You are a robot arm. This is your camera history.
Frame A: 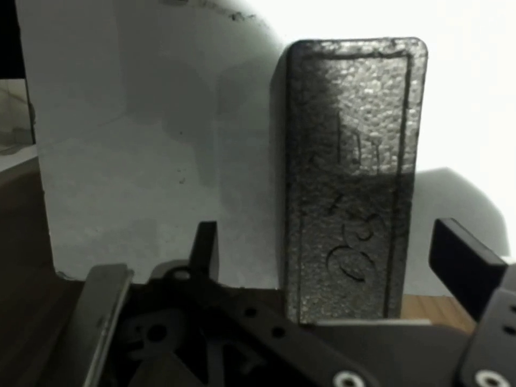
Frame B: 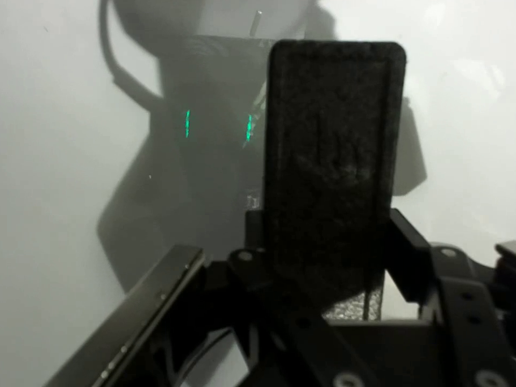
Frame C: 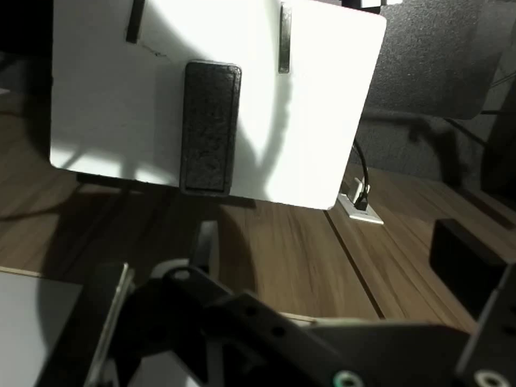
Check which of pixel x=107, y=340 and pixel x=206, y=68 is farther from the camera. That would be pixel x=206, y=68.
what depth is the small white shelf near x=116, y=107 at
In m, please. About 0.383 m.
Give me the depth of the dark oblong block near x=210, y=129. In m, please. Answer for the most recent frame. It's 0.379 m away.
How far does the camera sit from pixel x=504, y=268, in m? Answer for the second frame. Looks like 0.118 m.
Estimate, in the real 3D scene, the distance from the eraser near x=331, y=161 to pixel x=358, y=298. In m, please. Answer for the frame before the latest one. The distance is about 0.058 m.
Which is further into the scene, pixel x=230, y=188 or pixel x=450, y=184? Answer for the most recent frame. The more distant is pixel x=450, y=184.
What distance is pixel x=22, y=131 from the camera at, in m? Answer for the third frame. It's about 0.876 m away.
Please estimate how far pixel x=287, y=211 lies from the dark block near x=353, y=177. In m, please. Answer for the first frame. 0.029 m
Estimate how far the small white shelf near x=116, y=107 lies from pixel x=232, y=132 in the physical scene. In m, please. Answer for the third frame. It's about 0.115 m.
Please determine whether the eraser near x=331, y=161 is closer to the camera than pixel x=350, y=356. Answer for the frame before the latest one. No
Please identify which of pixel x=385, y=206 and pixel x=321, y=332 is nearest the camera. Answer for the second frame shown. Looks like pixel x=321, y=332.
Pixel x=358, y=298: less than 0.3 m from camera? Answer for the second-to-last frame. Yes
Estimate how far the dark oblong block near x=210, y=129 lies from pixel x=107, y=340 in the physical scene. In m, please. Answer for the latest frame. 0.307 m
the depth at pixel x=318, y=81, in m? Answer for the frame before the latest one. The camera is 0.146 m from pixel x=318, y=81.
